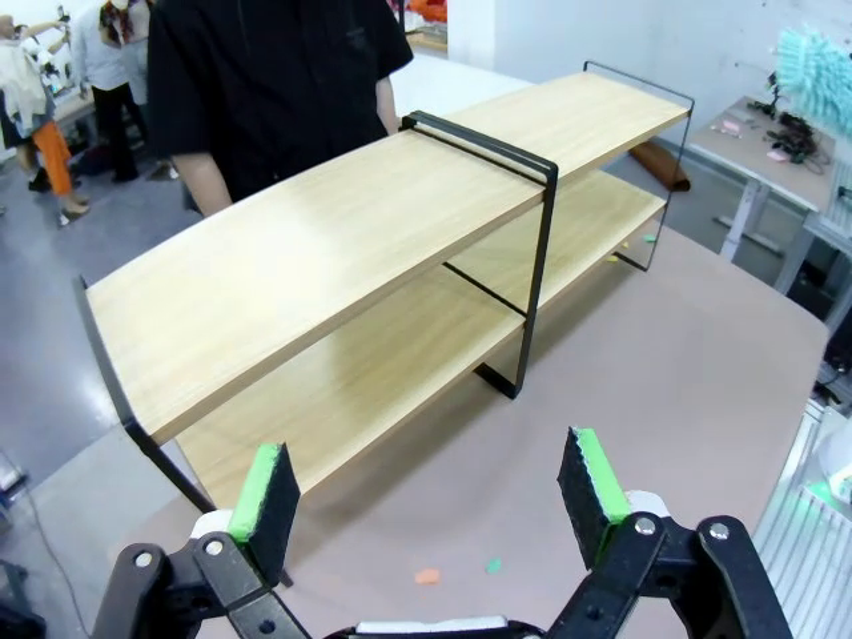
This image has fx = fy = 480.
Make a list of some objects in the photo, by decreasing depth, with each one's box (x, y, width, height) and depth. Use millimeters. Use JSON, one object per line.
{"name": "gray desk", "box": [691, 97, 144, 164], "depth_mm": 1372}
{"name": "gray desk", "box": [775, 161, 77, 173], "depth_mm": 1318}
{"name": "gray desk", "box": [284, 229, 543, 407], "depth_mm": 692}
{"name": "orange paper piece", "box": [415, 568, 26, 16], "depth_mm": 512}

